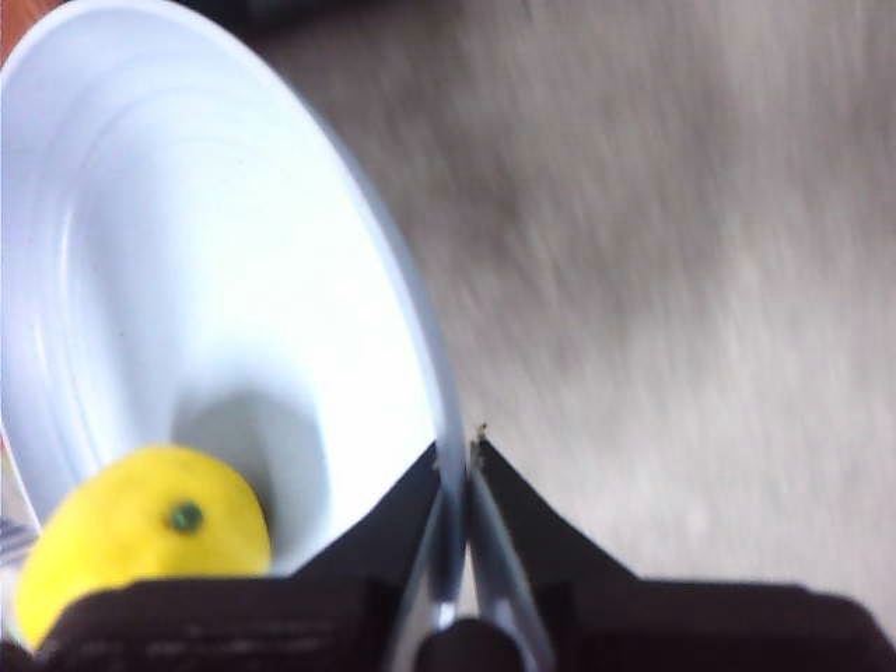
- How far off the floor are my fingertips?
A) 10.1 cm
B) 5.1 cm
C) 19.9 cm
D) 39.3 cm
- A)
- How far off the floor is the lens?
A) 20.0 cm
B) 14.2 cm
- A)
